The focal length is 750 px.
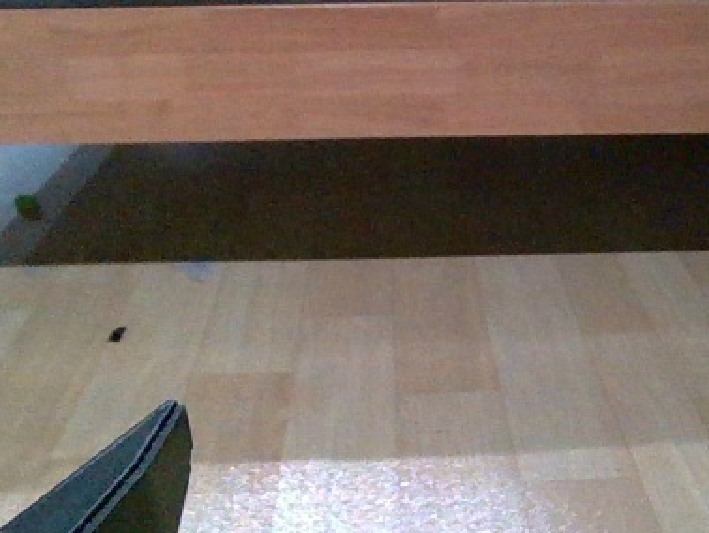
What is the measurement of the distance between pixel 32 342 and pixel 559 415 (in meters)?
0.69

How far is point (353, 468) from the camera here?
818 mm

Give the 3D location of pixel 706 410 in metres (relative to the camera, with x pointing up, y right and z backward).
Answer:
(-0.171, 0.418, -0.850)

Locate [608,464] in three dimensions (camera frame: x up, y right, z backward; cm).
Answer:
(-21.7, 27.8, -79.3)

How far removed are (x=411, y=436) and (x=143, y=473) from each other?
2.586ft

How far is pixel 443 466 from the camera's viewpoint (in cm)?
81.1

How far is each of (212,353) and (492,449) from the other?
389mm

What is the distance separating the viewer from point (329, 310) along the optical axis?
1061 millimetres

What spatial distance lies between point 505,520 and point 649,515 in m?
0.15

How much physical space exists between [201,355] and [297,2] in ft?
1.50

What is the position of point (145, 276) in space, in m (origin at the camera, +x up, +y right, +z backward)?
(-0.015, -0.310, -1.153)

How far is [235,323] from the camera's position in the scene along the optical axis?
104.8cm

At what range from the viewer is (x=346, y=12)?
33.86 inches

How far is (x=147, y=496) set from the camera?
0.09 m

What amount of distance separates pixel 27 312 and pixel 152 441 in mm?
1091

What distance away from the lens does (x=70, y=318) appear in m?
1.08

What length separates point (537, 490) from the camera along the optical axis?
76.8cm

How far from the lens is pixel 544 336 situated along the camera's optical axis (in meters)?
0.98
